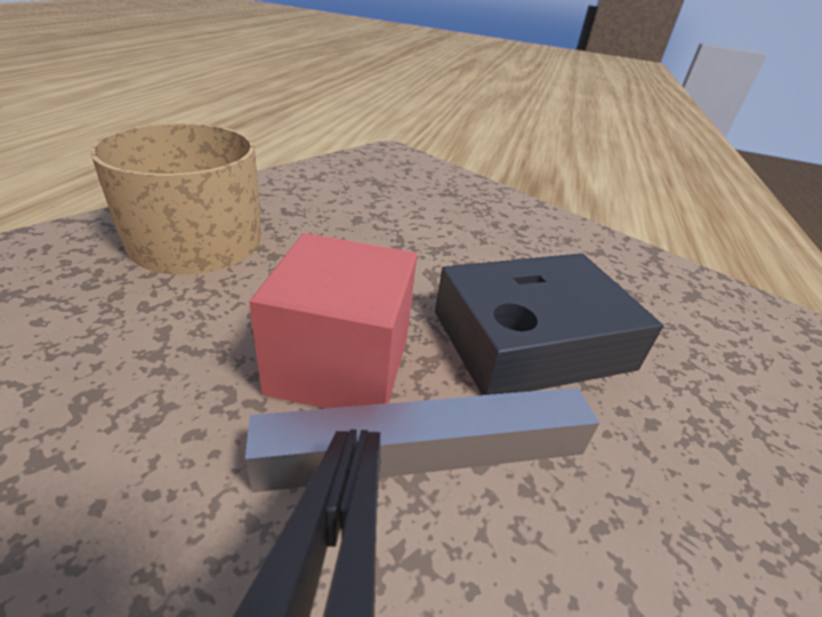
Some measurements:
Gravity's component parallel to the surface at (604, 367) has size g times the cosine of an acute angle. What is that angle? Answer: 0°
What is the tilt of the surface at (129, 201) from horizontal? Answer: 89°
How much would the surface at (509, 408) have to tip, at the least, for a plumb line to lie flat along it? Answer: 90°
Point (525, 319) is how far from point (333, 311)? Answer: 7 cm
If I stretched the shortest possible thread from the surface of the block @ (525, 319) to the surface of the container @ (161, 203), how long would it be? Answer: 9 cm
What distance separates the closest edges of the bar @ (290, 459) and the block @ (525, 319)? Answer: 1 cm
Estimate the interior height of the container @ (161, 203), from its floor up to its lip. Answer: 4 cm
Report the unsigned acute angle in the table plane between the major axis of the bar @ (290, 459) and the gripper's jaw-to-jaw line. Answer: 12°
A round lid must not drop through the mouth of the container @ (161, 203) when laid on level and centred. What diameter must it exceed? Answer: 6 cm
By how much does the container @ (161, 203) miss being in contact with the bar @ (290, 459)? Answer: 10 cm
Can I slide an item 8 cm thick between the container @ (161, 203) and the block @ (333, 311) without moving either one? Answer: No
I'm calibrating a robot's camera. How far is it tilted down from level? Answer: 37°
